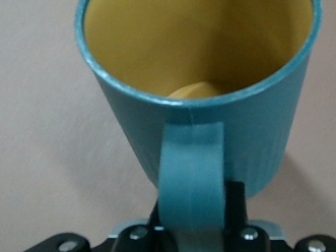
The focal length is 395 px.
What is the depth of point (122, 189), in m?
0.22
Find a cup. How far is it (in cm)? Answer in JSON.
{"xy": [204, 87], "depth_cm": 20.8}
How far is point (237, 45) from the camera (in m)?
0.18
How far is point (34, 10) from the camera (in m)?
0.32
